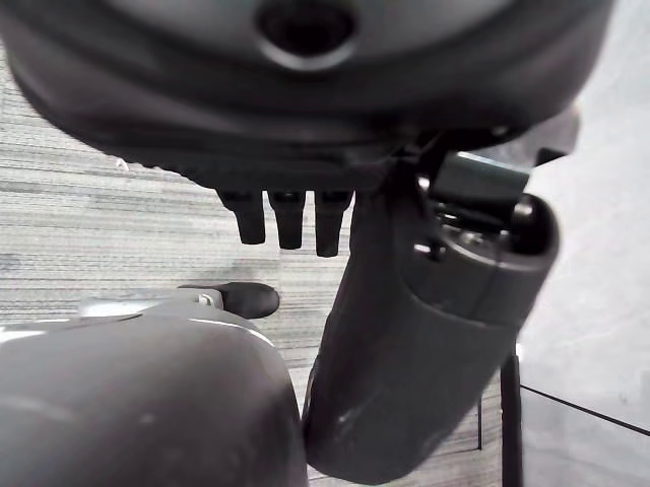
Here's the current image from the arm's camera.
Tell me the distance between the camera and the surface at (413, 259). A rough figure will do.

54 mm

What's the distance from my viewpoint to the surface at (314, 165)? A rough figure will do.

62 mm

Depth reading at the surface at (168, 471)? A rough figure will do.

52 mm

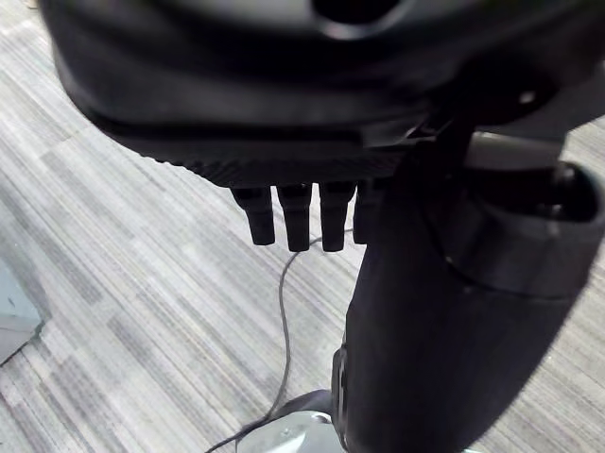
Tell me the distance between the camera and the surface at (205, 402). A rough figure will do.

514 mm

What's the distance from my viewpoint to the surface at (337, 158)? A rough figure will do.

63 mm

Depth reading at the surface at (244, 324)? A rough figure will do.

561 mm

